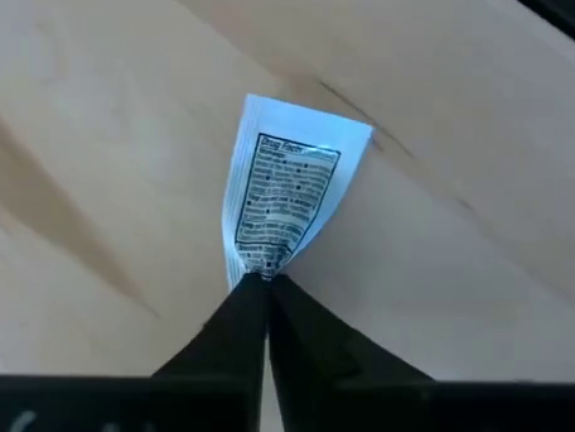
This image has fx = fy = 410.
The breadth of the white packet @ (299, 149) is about 24 mm.
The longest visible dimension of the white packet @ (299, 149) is 39 mm.
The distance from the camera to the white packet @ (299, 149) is 91 mm.
